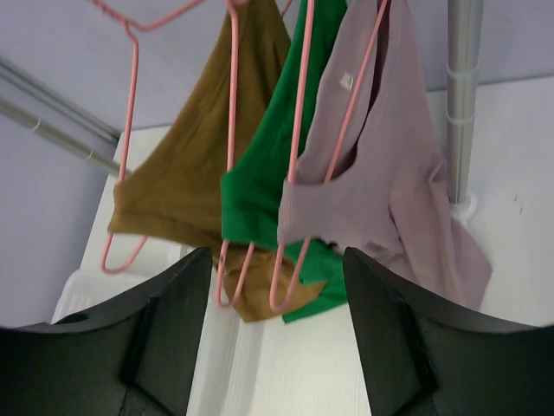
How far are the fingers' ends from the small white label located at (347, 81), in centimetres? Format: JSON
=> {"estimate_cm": 20.4}
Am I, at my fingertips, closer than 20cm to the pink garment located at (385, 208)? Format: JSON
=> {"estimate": false}
